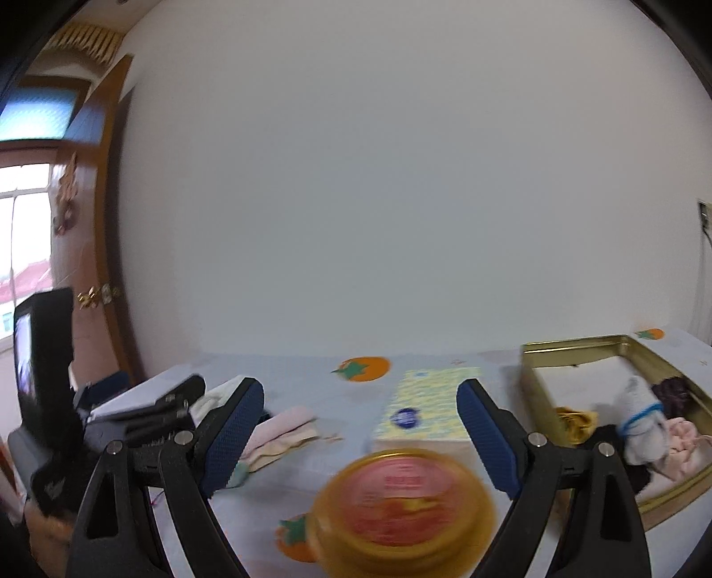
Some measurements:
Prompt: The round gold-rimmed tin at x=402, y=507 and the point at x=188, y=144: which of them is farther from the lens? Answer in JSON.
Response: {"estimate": "point at x=188, y=144"}

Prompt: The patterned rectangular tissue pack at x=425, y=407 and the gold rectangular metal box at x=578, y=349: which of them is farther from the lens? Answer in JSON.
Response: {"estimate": "gold rectangular metal box"}

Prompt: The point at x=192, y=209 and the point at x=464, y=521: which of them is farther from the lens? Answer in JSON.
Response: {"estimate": "point at x=192, y=209"}

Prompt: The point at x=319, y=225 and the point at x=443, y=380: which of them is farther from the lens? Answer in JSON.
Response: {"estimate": "point at x=319, y=225"}

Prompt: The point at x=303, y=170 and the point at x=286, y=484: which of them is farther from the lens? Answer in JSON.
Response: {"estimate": "point at x=303, y=170"}

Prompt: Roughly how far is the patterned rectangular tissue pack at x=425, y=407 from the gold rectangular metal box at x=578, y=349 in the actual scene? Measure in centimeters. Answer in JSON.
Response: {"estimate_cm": 26.7}

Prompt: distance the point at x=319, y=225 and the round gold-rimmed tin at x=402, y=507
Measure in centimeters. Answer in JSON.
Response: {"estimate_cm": 43.1}

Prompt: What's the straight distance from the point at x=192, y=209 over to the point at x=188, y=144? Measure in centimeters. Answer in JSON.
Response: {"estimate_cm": 17.7}

